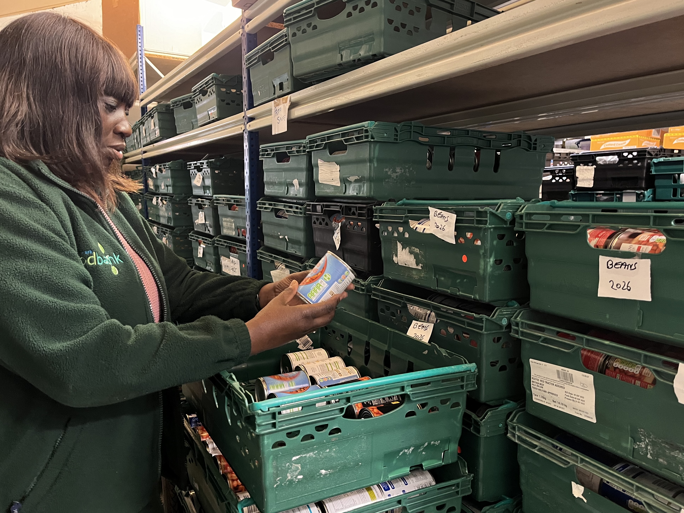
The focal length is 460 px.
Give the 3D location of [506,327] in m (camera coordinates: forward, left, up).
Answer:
(1.03, -0.37, -0.16)

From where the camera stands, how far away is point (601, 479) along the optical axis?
0.84 meters

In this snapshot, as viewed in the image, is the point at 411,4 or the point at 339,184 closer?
the point at 411,4

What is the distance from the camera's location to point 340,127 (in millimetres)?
1544

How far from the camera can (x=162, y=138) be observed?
3.18 meters

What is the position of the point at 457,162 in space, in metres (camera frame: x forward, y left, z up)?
(1.37, -0.34, 0.28)

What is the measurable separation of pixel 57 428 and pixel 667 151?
2424mm

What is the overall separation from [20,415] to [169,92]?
3424 mm

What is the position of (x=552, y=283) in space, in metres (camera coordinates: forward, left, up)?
(0.92, -0.42, -0.05)

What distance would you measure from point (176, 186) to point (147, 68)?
1827 millimetres

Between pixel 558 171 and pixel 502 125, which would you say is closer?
pixel 502 125

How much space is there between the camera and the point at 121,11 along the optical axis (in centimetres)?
379

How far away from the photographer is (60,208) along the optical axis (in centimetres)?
78

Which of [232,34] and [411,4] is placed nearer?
[411,4]

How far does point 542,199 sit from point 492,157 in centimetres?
84

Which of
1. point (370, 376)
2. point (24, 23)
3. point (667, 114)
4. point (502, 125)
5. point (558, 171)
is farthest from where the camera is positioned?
point (558, 171)

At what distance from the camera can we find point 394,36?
1143 millimetres

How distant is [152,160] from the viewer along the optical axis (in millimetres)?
4360

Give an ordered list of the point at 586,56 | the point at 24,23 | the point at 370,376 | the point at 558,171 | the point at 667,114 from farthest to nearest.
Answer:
the point at 558,171 > the point at 667,114 > the point at 370,376 > the point at 586,56 > the point at 24,23

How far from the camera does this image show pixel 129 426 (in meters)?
0.92

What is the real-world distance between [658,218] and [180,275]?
1.11 m

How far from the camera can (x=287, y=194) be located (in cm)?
176

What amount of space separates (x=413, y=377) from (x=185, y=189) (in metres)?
2.55
